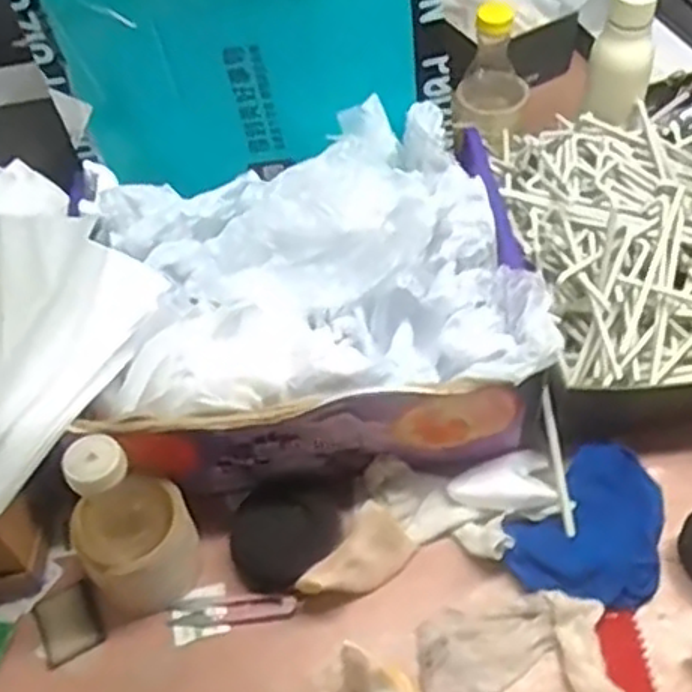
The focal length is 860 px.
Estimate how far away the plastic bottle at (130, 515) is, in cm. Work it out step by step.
Edge pixels: (84, 435), (170, 608)
Real span: about 14.9 cm
Apparent span = sqrt((170 - 84)^2 + (608 - 435)^2) = 193 px
Distance from the camera = focal length * real span / apparent span = 860 * 14.9 / 193 = 66.4 cm
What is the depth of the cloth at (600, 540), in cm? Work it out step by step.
Edge pixels: (608, 443), (608, 610)
Real span: about 14.2 cm
Apparent span = 610 - 443 = 167 px
Distance from the camera = focal length * real span / apparent span = 860 * 14.2 / 167 = 73.1 cm
